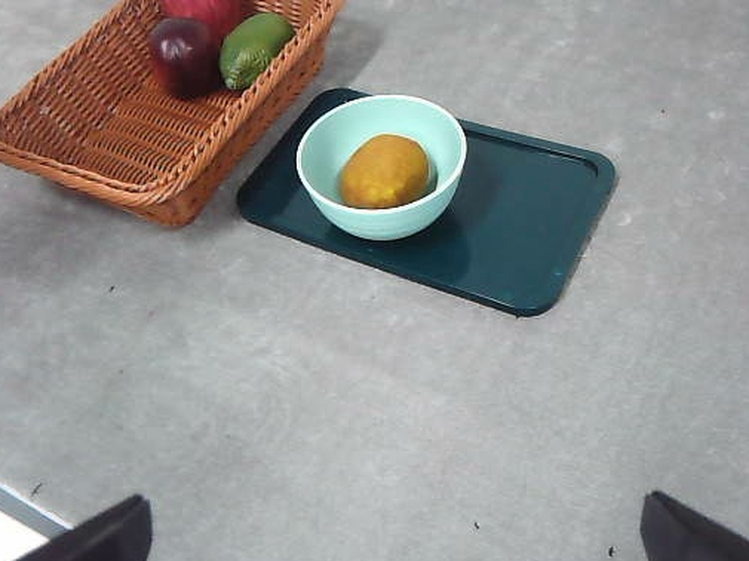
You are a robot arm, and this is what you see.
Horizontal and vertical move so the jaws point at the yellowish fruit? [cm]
Lining the jaws up with the yellowish fruit requires a translation of 0.8 cm to the left and 2.0 cm up.
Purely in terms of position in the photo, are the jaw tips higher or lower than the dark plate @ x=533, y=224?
In the photo, the jaw tips appear lower than the dark plate @ x=533, y=224.
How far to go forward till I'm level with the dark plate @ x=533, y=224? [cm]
To be level with the dark plate, the gripper must still advance 39.1 cm.
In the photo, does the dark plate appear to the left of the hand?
no
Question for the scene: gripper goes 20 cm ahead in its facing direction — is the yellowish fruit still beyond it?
yes
